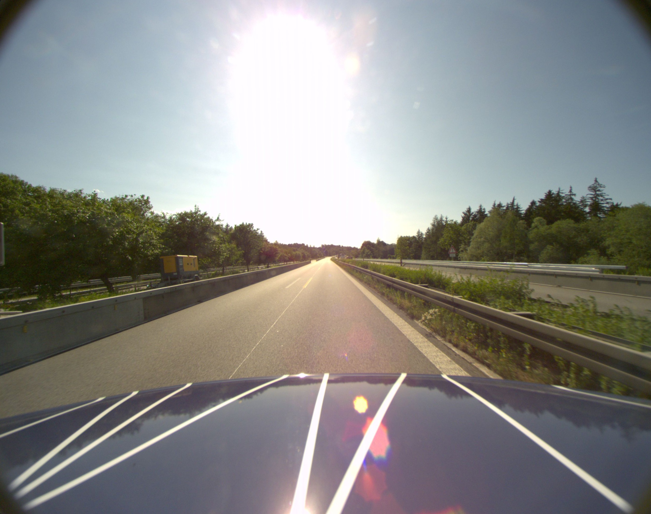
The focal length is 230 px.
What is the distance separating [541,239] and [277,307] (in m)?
48.2

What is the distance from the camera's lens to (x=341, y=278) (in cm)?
1673

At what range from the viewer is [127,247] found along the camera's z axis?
12.2m

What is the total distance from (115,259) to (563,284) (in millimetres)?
22372

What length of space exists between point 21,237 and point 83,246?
81.7 inches

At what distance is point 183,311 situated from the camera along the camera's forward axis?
7.36 m

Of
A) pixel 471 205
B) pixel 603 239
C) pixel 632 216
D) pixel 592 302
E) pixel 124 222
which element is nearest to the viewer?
pixel 592 302

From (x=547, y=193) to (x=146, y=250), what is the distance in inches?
3144

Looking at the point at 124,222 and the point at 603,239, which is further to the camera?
the point at 603,239

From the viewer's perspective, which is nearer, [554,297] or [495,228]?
[554,297]

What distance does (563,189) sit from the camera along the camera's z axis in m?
68.4

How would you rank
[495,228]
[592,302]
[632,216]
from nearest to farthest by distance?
[592,302]
[632,216]
[495,228]

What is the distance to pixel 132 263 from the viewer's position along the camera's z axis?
1259cm

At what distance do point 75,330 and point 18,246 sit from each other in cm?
1010

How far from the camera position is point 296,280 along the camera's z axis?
1718 cm

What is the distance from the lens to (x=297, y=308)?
7.61 m

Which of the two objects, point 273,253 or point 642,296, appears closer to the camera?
point 642,296

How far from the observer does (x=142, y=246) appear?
13.3 m

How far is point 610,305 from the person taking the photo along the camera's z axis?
7658 millimetres

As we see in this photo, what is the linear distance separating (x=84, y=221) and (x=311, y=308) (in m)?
11.1

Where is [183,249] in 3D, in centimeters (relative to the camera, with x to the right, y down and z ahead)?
(-1190, -87, 1897)

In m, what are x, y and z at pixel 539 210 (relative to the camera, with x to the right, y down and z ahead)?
(53.76, -12.24, 57.68)

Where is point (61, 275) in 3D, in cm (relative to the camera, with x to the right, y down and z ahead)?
(-1258, 75, 1086)
